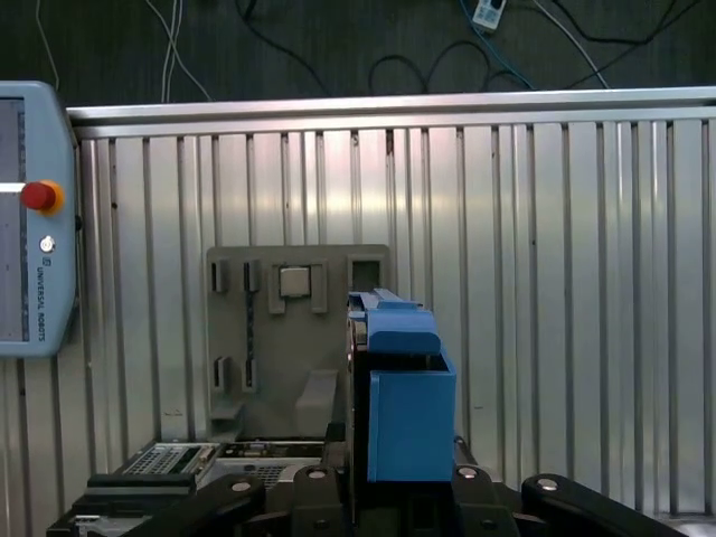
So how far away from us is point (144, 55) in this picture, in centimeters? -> Depth: 136.4 centimeters.
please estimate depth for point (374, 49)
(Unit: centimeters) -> Maybe 135.3 centimeters.
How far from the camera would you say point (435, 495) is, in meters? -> It's about 0.107 meters away.
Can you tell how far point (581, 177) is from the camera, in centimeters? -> 50.5 centimeters, roughly.
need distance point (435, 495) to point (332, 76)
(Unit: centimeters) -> That's roughly 141.5 centimeters.
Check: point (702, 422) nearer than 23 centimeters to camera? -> no
